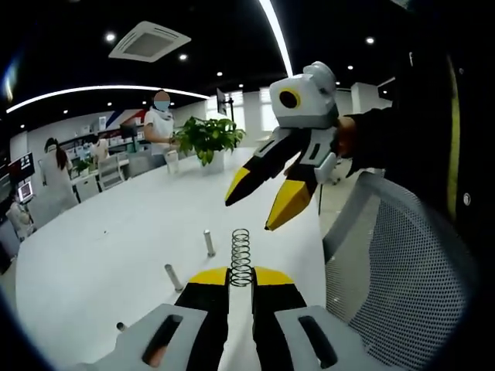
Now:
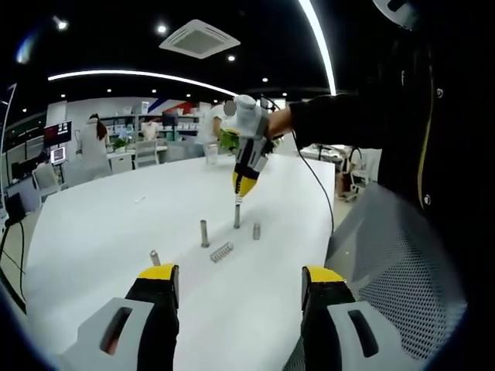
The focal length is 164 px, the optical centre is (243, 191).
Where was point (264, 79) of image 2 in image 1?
[219, 73]
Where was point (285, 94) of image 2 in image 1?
[241, 86]
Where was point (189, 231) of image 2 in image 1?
[158, 271]
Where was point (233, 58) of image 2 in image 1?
[185, 56]
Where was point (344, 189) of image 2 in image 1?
hidden
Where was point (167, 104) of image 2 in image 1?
[124, 115]
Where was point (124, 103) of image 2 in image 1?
[82, 122]
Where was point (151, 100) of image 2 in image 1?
[107, 114]
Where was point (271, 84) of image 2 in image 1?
[227, 77]
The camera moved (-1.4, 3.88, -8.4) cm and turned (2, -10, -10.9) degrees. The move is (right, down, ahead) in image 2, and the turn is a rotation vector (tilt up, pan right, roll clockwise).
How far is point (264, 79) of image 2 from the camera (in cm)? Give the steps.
Same point in image 1: (219, 73)
Lens distortion: too large to triangulate
Depth ≈ 419.3 cm
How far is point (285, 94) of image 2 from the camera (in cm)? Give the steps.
Same point in image 1: (241, 86)
Lens distortion: too large to triangulate
Depth ≈ 495.2 cm
